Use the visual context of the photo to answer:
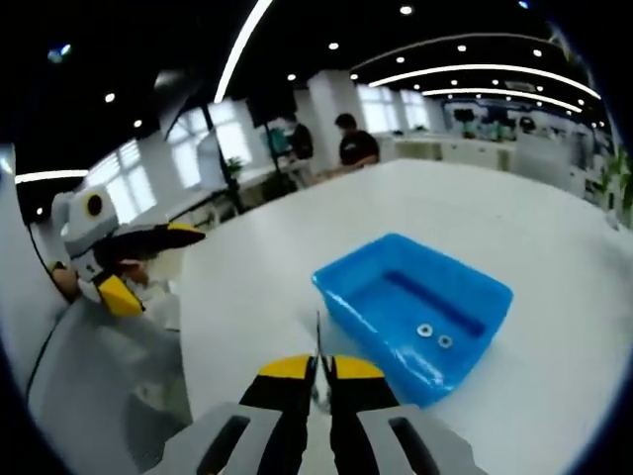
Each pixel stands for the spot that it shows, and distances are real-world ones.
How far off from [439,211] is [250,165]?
397.5cm

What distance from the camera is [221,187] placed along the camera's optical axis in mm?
700

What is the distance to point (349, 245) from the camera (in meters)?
0.359

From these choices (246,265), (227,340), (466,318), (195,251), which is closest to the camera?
(466,318)

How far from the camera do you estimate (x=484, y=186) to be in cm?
48.3

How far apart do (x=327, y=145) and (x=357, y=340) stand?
13.757ft

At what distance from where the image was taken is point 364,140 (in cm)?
192.5

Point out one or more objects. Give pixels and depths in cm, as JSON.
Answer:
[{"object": "blue container", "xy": [415, 311], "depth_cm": 20.4}]

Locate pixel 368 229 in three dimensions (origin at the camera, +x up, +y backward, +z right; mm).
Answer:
(45, -397, 95)

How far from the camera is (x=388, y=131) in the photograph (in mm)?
4557

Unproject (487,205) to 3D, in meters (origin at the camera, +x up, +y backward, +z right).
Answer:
(0.114, -0.379, 0.407)

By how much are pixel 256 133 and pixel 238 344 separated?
425.9 centimetres

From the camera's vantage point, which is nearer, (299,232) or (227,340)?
(227,340)

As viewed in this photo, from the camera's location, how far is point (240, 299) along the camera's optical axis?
11.58 inches

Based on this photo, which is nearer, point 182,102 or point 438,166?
point 182,102

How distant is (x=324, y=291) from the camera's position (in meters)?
0.191

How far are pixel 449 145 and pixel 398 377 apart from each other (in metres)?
2.750

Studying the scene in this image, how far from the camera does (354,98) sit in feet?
10.255
